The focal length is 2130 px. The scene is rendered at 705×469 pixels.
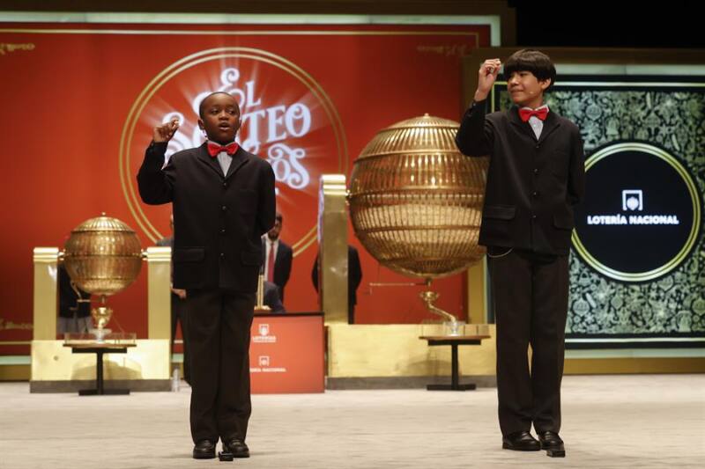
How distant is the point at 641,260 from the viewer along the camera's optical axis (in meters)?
21.1

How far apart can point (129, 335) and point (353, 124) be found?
21.6 feet

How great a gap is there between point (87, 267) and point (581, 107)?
6.53 m

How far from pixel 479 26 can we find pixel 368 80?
129 cm

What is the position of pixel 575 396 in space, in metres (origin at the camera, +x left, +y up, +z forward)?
(-1.47, -1.07, 14.04)

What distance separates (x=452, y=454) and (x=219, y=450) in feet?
3.50

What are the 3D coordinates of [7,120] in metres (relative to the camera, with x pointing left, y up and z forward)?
(3.51, 1.16, 21.62)

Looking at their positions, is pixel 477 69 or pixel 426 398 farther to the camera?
pixel 477 69

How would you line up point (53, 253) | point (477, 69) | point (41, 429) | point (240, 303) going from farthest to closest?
1. point (477, 69)
2. point (53, 253)
3. point (41, 429)
4. point (240, 303)

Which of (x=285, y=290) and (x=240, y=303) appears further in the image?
(x=285, y=290)

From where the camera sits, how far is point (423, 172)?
50.2 ft

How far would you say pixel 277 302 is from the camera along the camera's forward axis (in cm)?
1770

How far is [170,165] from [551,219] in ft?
4.79

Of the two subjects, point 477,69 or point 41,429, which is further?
point 477,69

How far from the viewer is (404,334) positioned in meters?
15.9

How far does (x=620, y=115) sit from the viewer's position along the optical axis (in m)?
21.1

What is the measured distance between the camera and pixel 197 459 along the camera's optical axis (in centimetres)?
759

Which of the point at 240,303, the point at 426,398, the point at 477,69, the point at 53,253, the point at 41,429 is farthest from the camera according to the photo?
the point at 477,69

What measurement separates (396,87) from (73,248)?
6507 millimetres

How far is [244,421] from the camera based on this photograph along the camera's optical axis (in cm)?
787

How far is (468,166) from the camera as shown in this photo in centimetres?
1549

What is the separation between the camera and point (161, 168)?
7.85 m

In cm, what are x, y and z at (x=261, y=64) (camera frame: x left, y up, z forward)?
(95, 176, 2205)
